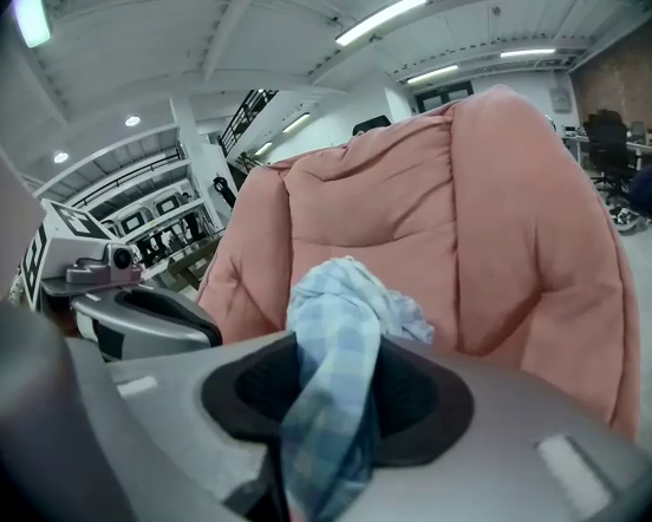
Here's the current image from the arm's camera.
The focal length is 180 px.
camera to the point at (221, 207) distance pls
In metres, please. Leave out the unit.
2.00

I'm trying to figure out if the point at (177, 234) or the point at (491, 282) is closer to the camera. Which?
point at (491, 282)

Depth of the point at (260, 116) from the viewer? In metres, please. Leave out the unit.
3.62

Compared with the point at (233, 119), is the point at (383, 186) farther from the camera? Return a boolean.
False

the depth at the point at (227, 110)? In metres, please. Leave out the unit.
3.43

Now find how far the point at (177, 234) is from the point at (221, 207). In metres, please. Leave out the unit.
1.29

